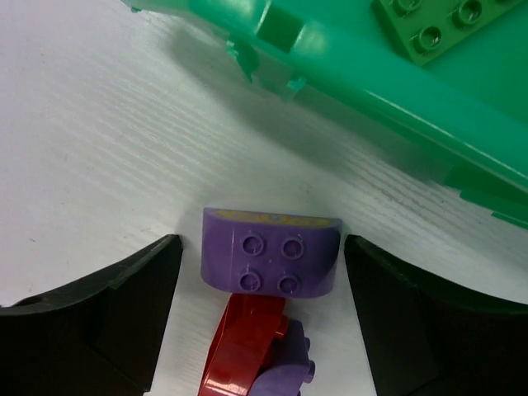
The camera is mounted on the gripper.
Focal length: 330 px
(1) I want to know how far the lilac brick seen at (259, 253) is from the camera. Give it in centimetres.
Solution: The camera is 13.2 centimetres from the lilac brick seen at (259, 253).
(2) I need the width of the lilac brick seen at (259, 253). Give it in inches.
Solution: About 1.3 inches across.
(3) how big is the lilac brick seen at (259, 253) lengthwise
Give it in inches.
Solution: Approximately 2.3 inches.
